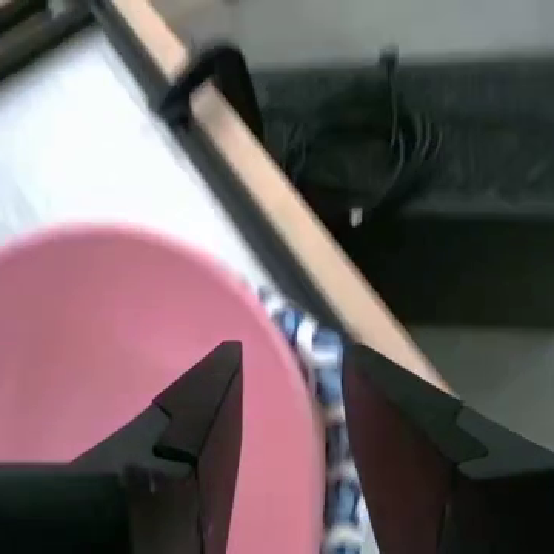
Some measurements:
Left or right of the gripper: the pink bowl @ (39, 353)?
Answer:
Going by the photo, left.
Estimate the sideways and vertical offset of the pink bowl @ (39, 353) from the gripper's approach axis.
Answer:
It's 8.7cm to the left and 3.7cm down in the gripper's frame.
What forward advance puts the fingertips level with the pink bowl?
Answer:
About 7.2cm, forward only.
